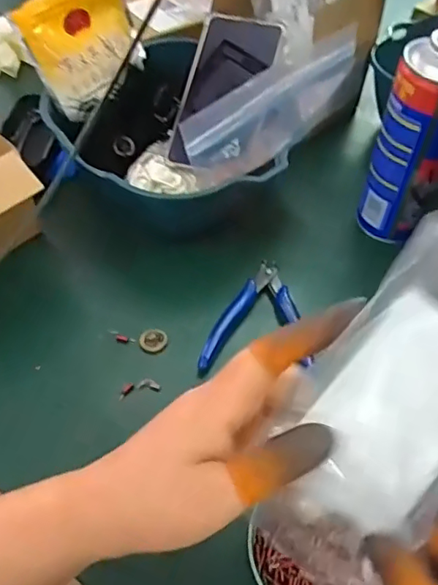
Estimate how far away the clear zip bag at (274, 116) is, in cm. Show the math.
Edges: (172, 157), (356, 42)
Physical size ~ 17.2 cm
Apparent size = sqrt((356 - 172)**2 + (157 - 42)**2) = 217 px
Focal length ~ 540 px
Distance = focal length * physical size / apparent size = 540 * 17.2 / 217 = 42.8 cm
